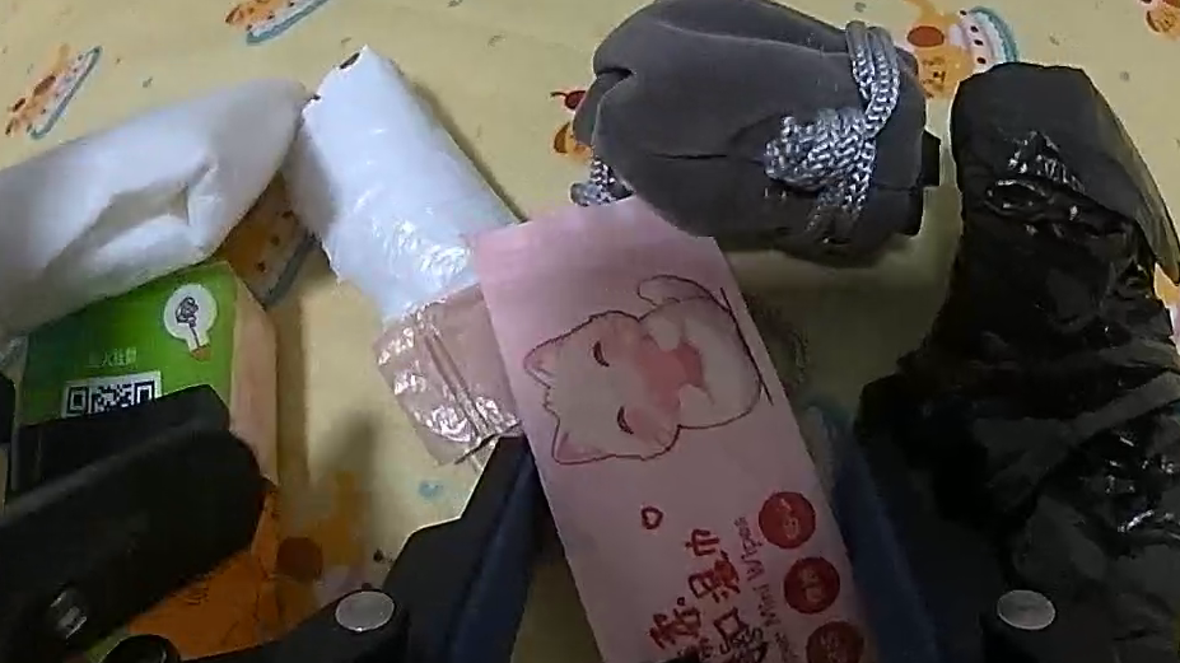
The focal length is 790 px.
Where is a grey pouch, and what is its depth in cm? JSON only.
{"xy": [758, 124], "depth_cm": 11.5}
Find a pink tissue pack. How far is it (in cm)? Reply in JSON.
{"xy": [680, 480], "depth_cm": 11.2}
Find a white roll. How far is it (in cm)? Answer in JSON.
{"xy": [396, 204], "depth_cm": 13.3}
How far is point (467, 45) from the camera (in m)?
0.177
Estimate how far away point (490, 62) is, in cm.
17.3
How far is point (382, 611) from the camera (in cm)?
7.4
